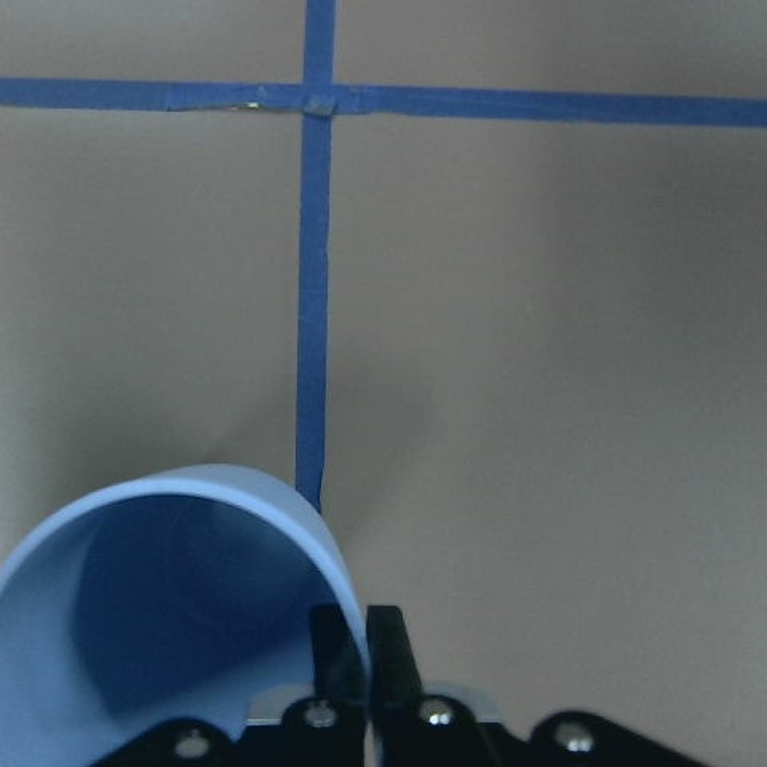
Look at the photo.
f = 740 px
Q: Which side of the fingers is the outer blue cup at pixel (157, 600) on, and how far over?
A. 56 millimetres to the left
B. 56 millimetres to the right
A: A.
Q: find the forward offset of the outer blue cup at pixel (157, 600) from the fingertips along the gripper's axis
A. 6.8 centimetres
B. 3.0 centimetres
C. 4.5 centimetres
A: A.
